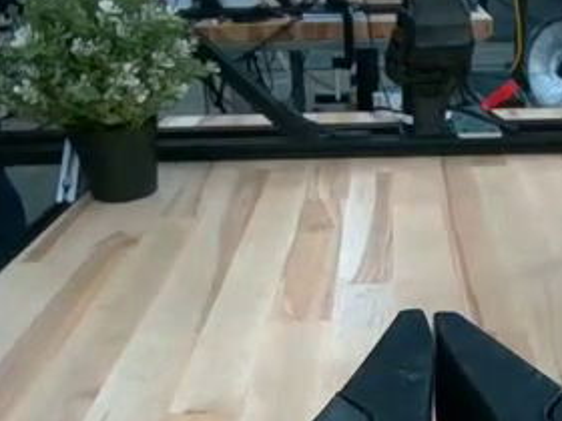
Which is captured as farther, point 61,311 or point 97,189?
point 97,189

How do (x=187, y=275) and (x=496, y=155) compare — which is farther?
(x=496, y=155)

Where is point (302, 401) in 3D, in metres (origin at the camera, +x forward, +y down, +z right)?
(0.381, 0.112, 0.013)

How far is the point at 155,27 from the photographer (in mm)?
611

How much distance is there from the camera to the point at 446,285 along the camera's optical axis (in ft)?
1.577

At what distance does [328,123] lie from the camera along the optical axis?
0.813 meters

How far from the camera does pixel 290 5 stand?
6.172ft

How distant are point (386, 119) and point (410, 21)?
0.493ft

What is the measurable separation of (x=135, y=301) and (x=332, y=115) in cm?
42.1

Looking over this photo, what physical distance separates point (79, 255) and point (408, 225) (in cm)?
28.5

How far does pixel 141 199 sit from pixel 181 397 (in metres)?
0.329

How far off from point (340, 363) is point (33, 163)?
1.714ft

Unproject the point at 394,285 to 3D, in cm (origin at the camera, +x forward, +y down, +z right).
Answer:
(48.9, 5.7, 8.7)

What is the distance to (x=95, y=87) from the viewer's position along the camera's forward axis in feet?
1.955

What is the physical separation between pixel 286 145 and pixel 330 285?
0.300 metres

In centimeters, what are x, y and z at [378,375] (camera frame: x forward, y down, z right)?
(7.8, 2.0, 1.2)

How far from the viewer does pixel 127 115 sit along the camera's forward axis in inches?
24.19

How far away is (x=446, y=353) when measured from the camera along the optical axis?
0.286 ft

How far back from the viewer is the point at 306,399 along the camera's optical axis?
0.383 metres

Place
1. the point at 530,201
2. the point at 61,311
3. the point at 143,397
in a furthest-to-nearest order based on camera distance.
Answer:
the point at 530,201 > the point at 61,311 > the point at 143,397

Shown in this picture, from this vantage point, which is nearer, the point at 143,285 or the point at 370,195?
the point at 143,285

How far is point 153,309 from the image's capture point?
493 mm

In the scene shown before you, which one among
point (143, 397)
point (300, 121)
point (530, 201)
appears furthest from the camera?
point (300, 121)
